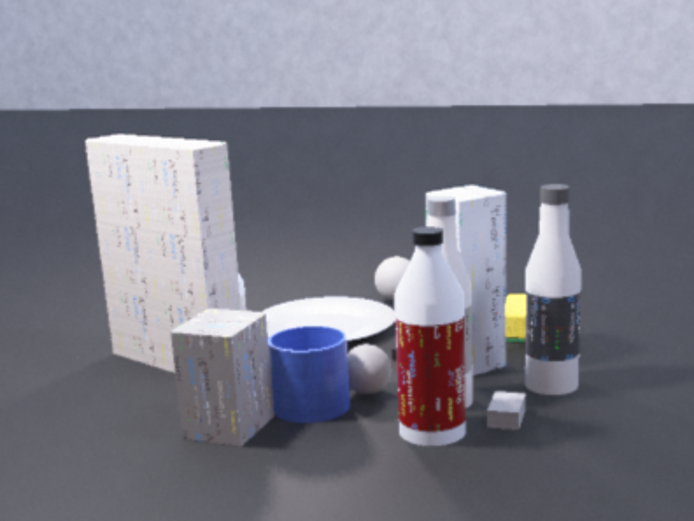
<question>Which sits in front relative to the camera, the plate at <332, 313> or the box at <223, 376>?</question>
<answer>The box</answer>
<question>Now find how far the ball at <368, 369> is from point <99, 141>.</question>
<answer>44.2 centimetres</answer>
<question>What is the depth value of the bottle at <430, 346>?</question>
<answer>90.7 centimetres</answer>
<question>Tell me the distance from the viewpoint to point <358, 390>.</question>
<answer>105.4 centimetres</answer>
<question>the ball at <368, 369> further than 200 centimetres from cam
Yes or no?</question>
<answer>No</answer>
